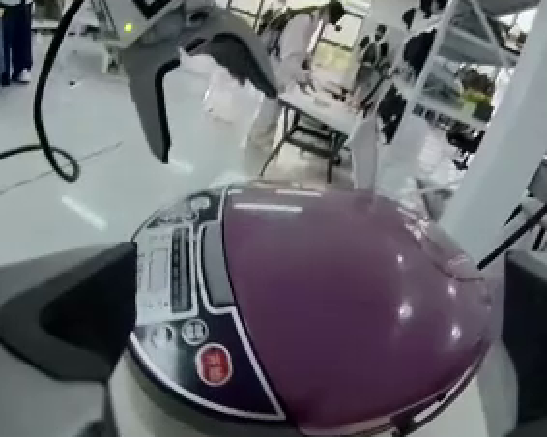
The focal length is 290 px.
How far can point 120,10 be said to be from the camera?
16.2cm

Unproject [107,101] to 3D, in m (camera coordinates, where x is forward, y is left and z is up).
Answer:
(2.411, 1.581, 0.966)

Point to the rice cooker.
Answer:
[329,310]

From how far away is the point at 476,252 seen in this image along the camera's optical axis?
1.376 metres

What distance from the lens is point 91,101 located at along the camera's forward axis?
7.577ft

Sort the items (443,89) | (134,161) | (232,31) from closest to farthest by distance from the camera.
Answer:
(232,31) < (443,89) < (134,161)

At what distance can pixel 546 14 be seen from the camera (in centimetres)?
72.4

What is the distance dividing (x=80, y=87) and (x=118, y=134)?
0.922 metres

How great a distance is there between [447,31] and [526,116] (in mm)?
602

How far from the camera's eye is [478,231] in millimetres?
1310

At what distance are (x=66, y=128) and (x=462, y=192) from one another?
103.31 inches

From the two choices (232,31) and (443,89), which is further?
(443,89)

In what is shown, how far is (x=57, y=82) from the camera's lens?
7.600 feet

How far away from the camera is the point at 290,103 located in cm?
188.8

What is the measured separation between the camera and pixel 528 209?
1.231 meters

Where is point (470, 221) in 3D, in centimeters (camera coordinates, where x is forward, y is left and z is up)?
(129.9, -97.1, -7.4)

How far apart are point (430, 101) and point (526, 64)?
54.6 centimetres
